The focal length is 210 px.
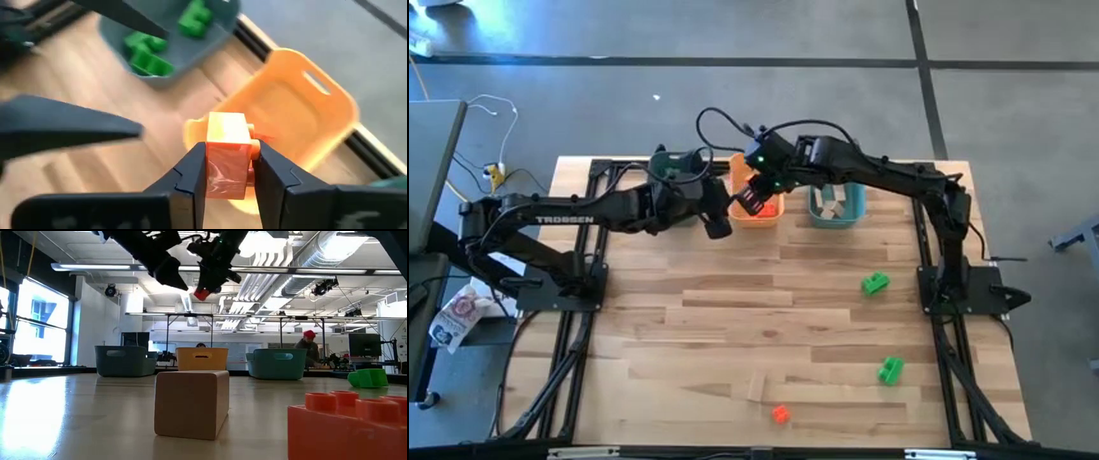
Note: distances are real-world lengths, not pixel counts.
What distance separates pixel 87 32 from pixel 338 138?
1.557 feet

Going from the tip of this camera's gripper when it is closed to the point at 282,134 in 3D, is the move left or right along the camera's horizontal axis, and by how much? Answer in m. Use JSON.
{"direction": "right", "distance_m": 0.111}

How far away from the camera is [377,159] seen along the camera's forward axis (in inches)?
12.27

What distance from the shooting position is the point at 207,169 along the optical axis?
0.294 ft

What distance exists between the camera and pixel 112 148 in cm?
34.1

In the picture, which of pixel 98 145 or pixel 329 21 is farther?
pixel 329 21

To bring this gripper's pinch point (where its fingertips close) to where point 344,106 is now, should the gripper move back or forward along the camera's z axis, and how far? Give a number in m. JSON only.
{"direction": "forward", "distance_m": 0.165}

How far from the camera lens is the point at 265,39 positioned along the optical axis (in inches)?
14.64

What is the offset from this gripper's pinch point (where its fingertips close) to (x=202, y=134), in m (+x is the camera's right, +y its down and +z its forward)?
(-0.018, 0.009, 0.184)

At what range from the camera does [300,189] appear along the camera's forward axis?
59 mm

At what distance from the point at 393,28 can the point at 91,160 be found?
1696 millimetres

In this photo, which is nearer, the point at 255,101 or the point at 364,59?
the point at 255,101

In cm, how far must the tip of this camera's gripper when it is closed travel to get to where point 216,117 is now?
1.8

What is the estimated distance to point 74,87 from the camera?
37.4 centimetres

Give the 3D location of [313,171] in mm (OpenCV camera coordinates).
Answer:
(165, 88, 319)

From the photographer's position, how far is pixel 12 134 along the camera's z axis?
0.297 feet

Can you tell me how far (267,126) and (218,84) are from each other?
0.360 feet

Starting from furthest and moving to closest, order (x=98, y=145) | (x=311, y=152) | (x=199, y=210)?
(x=98, y=145), (x=311, y=152), (x=199, y=210)

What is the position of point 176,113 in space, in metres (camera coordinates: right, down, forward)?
(-0.053, -0.003, 0.354)

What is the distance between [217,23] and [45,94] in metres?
0.345

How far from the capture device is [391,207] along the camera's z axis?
0.117 ft

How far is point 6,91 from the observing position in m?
0.376

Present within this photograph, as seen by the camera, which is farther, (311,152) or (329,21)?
(329,21)

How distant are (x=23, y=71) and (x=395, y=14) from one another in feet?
5.995

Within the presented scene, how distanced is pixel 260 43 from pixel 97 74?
306mm

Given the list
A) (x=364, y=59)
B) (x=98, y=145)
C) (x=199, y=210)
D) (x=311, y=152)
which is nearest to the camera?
(x=199, y=210)

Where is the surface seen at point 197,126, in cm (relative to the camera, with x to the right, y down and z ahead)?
(-1.3, 1.6, 28.2)
